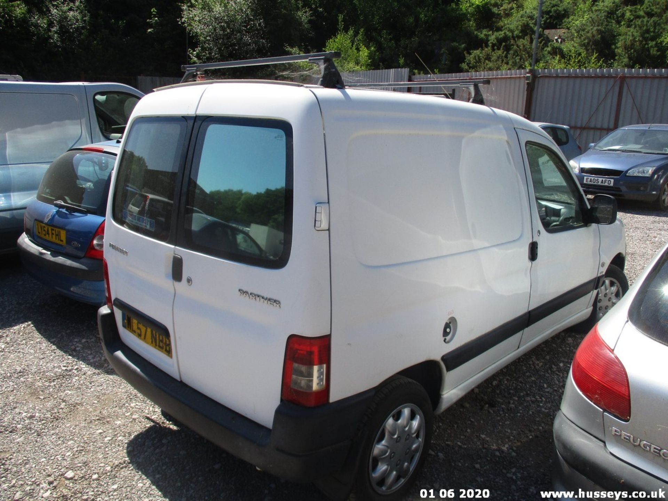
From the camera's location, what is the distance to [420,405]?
98.0 inches

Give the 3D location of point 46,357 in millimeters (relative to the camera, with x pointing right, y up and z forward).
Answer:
(-2161, -803, 3893)

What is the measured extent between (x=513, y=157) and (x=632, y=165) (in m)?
8.18

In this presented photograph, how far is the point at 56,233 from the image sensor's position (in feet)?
14.1

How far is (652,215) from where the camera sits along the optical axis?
31.5ft

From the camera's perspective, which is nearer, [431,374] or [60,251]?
[431,374]

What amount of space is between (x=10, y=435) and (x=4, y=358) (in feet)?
3.61

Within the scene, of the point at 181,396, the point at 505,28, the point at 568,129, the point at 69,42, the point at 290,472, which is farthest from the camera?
the point at 505,28

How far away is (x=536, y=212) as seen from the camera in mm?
3207

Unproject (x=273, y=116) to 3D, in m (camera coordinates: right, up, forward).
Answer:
(-0.24, 0.53, 2.05)

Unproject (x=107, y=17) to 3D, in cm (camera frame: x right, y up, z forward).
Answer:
(-1133, 1166, 2597)

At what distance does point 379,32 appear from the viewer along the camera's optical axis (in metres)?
37.8

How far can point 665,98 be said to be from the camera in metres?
13.9

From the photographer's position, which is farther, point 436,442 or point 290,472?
point 436,442

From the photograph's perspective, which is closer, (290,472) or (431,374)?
(290,472)

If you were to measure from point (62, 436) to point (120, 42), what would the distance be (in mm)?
26961

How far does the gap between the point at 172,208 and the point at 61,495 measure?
1513 millimetres

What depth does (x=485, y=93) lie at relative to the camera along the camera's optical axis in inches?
645

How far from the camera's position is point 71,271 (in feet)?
13.6

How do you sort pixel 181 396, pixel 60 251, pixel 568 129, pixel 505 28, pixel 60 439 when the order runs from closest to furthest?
pixel 181 396 → pixel 60 439 → pixel 60 251 → pixel 568 129 → pixel 505 28

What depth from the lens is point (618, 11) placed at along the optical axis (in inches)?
1436

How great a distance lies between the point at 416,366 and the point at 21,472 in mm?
2115

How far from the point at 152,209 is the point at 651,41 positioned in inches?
1543
